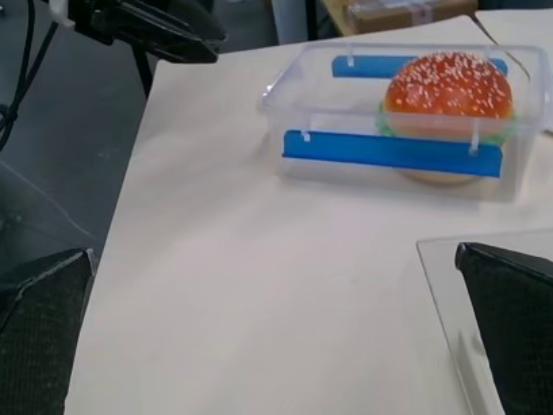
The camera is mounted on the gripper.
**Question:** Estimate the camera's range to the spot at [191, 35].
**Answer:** Somewhere near 0.334m.

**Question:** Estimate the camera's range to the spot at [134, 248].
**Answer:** Somewhere near 0.366m.

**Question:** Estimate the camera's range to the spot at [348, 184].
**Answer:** Somewhere near 0.406m.

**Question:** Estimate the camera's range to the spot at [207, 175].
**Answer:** Somewhere near 0.433m.

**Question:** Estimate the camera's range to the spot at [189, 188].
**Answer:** Somewhere near 0.419m.

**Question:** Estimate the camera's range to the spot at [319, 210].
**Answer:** Somewhere near 0.384m.

